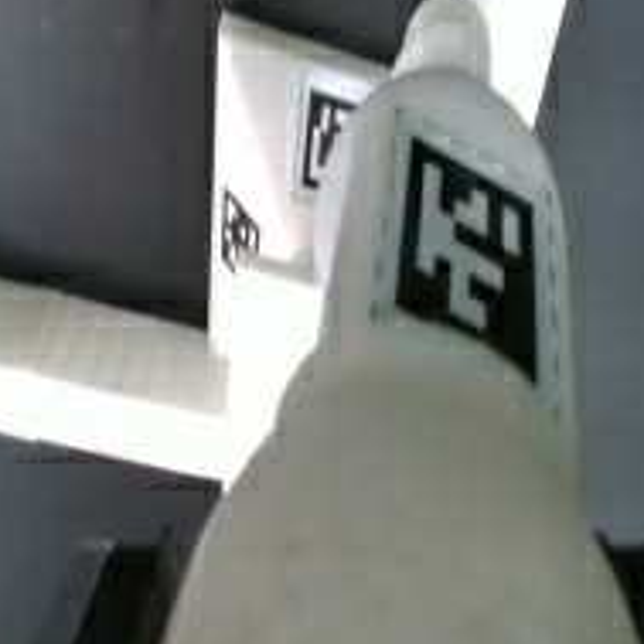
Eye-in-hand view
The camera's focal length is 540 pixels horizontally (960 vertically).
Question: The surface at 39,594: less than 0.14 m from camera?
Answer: nope

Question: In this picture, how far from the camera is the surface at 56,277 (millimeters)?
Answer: 239 mm or so.

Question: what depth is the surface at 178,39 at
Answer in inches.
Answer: About 7.9 in.

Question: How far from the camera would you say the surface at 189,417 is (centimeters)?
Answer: Roughly 22.4 cm from the viewpoint.

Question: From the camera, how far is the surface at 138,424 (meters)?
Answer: The camera is 0.226 m from the surface at 138,424.

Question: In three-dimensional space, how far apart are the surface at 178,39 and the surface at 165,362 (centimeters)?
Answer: Around 7.7 cm, point to point.

